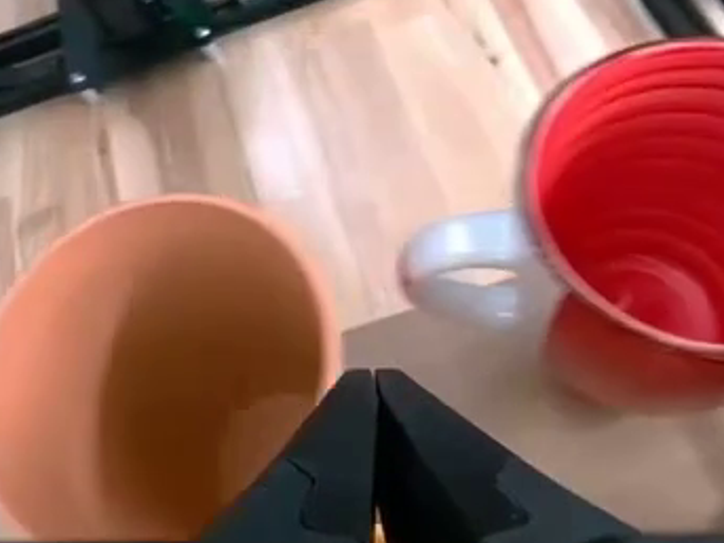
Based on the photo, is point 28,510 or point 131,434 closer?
point 28,510

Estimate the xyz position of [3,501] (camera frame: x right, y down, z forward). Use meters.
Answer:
(-0.077, 0.049, 0.139)

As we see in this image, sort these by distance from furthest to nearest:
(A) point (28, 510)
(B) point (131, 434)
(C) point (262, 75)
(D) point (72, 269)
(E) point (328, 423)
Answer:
(C) point (262, 75), (B) point (131, 434), (D) point (72, 269), (A) point (28, 510), (E) point (328, 423)

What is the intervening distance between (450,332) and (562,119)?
0.349 ft

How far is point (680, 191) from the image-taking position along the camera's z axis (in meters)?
0.221

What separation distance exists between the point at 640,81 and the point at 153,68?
1.478 feet

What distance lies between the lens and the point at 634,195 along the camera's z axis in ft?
0.751

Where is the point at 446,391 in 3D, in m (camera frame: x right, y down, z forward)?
(0.031, 0.046, 0.260)

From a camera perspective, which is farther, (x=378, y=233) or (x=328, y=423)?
(x=378, y=233)

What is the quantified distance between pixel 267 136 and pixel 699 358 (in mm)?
398

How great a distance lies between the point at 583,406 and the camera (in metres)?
0.250

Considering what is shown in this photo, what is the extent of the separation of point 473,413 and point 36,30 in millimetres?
517

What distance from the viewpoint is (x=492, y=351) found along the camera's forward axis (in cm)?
26.3

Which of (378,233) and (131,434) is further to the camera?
(378,233)

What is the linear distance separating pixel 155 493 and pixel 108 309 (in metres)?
0.061

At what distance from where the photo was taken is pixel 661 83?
0.627 ft

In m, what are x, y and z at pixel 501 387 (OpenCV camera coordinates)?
(0.051, 0.043, 0.258)

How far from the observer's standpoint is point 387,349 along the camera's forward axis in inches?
10.64

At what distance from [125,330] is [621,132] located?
154 millimetres

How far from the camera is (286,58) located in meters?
0.532

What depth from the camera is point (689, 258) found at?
24.2cm

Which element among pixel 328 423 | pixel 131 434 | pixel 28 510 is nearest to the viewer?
pixel 328 423

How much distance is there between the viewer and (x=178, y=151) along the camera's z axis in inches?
20.12
